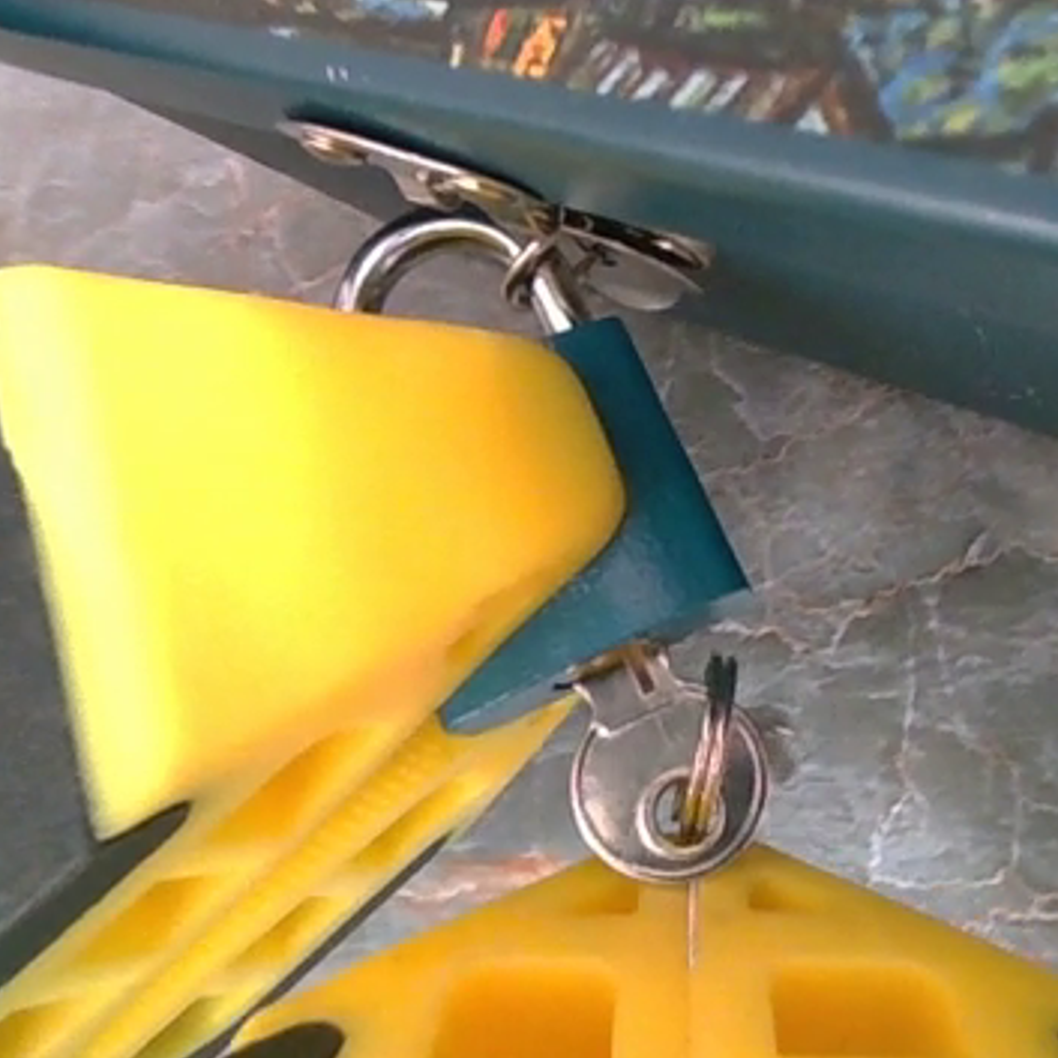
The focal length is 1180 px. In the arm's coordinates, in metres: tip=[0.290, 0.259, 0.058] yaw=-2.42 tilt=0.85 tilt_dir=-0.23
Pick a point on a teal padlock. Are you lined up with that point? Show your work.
Teal padlock: pixel (651, 520)
Spot straight below the gripper: (910, 844)
Error right in the image ≈ 0.005 m (as if seen from straight overhead; perspective puts the point's pixel left of the landing spot)
Error up in the image ≈ 0.028 m
Image right, in the arm's axes = (cos(yaw), sin(yaw)) = (cos(-2.42), sin(-2.42)) = (-0.751, -0.661)
Image up, in the arm's axes = (-sin(yaw), cos(yaw)) = (0.661, -0.751)
Move = error right × image right + error up × image up = 0.005 × (-0.751, -0.661) + 0.028 × (0.661, -0.751) = (0.015, -0.024) m
New position = tip + move = (0.290, 0.259) + (0.015, -0.024) = (0.305, 0.235) m
Length of the move = √(0.015² + (-0.024)²) = 0.028 m
Lined up (within 0.02 m)? 0.028 ≥ 0.02, so no
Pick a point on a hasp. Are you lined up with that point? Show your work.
Hasp: pixel (618, 250)
Spot straight below the gripper: (910, 844)
Error right in the image ≈ 0.000 m
Error up in the image ≈ 0.051 m
Image right, in the arm's axes = (cos(yaw), sin(yaw)) = (cos(-2.42), sin(-2.42)) = (-0.751, -0.661)
Image up, in the arm's axes = (-sin(yaw), cos(yaw)) = (0.661, -0.751)
Move = error right × image right + error up × image up = 0.000 × (-0.751, -0.661) + 0.051 × (0.661, -0.751) = (0.034, -0.038) m
New position = tip + move = (0.290, 0.259) + (0.034, -0.038) = (0.324, 0.221) m
Length of the move = √(0.034² + (-0.038)²) = 0.051 m
Lined up (within 0.02 m)? 0.051 ≥ 0.02, so no
